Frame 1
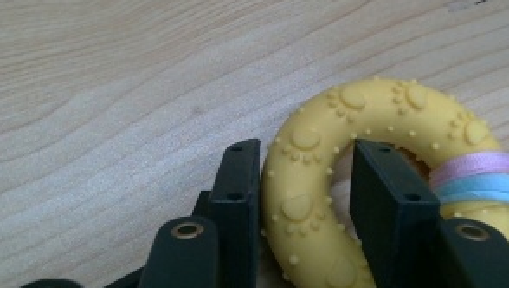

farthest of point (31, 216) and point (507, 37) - Point (507, 37).
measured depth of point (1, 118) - 12.1cm.
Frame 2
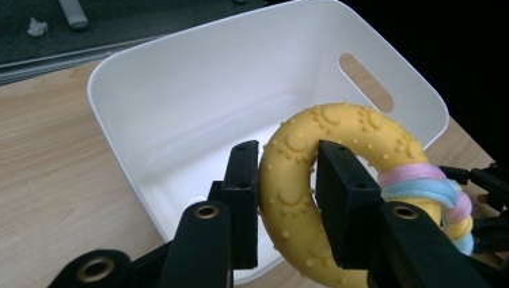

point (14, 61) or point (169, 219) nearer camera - Point (169, 219).
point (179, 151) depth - 34.0cm.
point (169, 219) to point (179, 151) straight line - 7.7cm.
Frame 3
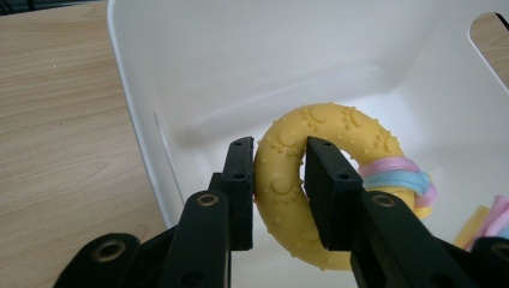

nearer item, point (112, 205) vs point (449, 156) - Point (112, 205).
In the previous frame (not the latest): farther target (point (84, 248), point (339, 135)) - Point (84, 248).
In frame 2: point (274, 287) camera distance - 29.7cm.
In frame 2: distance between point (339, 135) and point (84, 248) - 27.9cm.
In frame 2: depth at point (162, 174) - 32.7cm.
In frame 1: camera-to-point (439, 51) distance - 13.5cm.
